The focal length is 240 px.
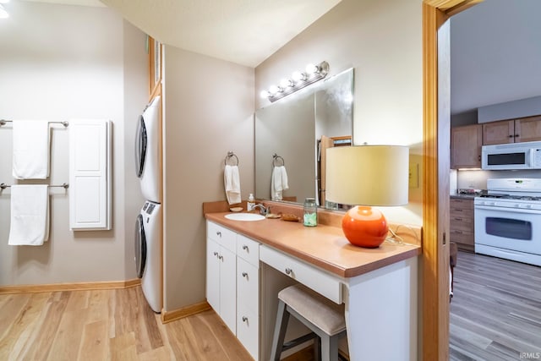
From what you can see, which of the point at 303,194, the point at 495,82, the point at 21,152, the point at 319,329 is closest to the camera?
the point at 319,329

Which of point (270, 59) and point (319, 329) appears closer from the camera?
point (319, 329)

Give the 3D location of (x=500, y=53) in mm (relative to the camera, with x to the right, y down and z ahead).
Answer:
(2364, -1301, 2486)

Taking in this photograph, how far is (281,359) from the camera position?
1.53 m

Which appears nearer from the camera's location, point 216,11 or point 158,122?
point 216,11

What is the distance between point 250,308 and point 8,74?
3319 mm

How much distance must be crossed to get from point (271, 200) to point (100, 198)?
185cm

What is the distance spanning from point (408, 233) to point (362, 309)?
48 cm

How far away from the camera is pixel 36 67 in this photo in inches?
99.9

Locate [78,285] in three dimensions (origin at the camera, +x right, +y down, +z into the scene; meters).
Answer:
(-2.06, 1.12, 2.60)

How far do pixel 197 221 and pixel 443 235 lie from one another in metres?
1.79

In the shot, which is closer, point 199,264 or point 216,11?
point 216,11

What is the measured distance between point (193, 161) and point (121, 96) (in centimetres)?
136

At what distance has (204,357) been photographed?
5.29 feet

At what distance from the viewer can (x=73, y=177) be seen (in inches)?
99.6

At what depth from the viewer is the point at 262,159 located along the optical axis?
2.36 meters

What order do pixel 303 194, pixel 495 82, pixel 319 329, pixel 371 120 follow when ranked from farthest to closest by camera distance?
pixel 495 82, pixel 303 194, pixel 371 120, pixel 319 329

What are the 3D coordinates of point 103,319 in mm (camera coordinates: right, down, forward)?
(-1405, 1174, 2039)

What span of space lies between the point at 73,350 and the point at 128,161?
5.75 feet

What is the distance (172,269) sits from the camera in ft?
6.76

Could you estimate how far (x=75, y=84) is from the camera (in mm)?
2611

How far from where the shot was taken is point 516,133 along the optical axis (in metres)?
3.73

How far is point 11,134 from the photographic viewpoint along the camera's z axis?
251 cm
